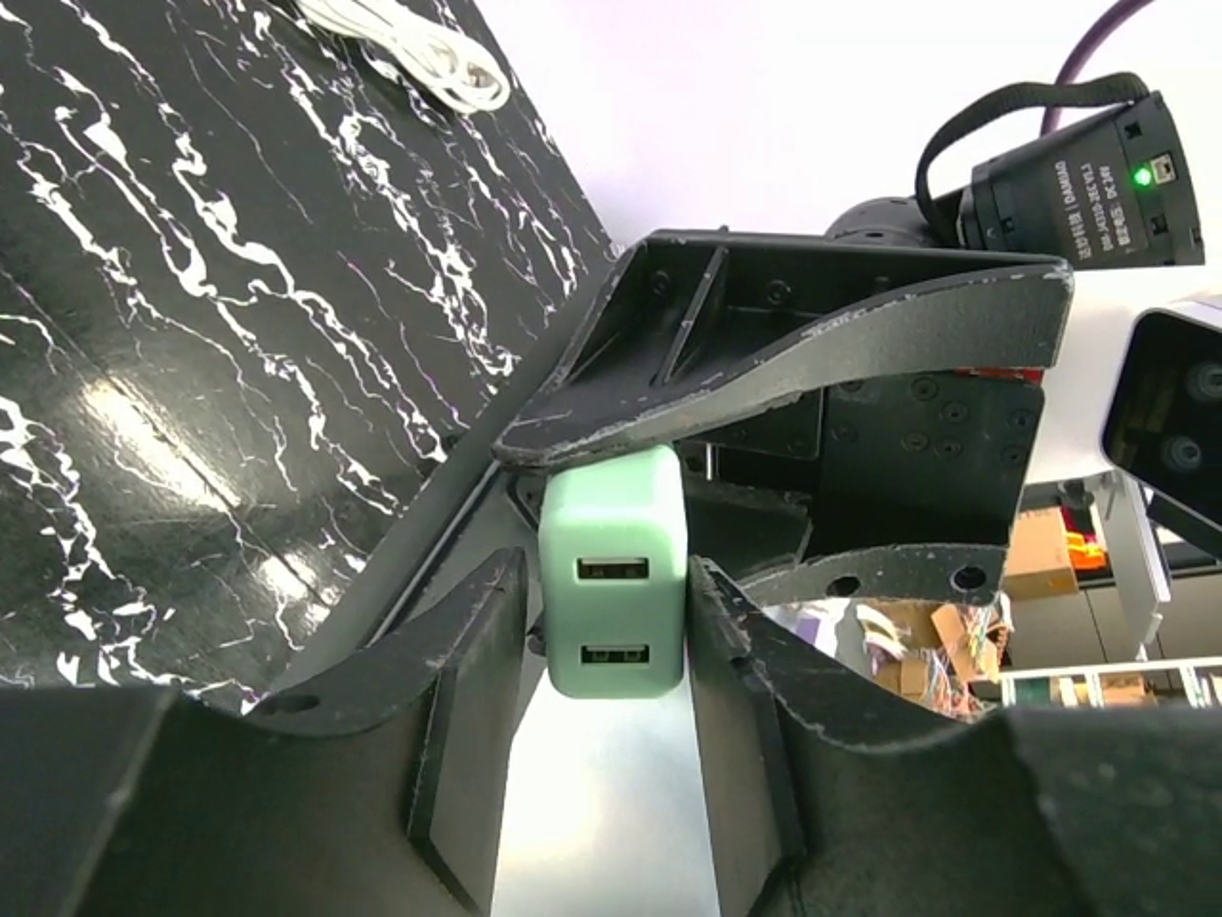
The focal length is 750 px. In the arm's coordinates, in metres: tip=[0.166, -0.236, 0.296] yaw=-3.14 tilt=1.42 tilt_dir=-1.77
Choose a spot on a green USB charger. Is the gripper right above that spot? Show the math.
Green USB charger: pixel (613, 524)
Where the gripper would land: (45, 686)
Gap right in the picture ≈ -0.021 m (as if seen from straight overhead; perspective puts the point's pixel right of the landing spot)
Gap up in the picture ≈ -0.003 m
Picture right, in the arm's axes = (cos(yaw), sin(yaw)) = (cos(-3.14), sin(-3.14)) = (-1.000, -0.002)
Picture up, in the arm's axes = (-sin(yaw), cos(yaw)) = (0.002, -1.000)
Move = gap right × picture right + gap up × picture up = -0.021 × (-1.000, -0.002) + (-0.003) × (0.002, -1.000) = (0.021, 0.003) m
Target = tip + move = (0.166, -0.236) + (0.021, 0.003) = (0.187, -0.233) m
Distance to move = √(0.021² + 0.003²) = 0.021 m
Lined up (within 0.02 m)? 0.021 ≥ 0.02, so no
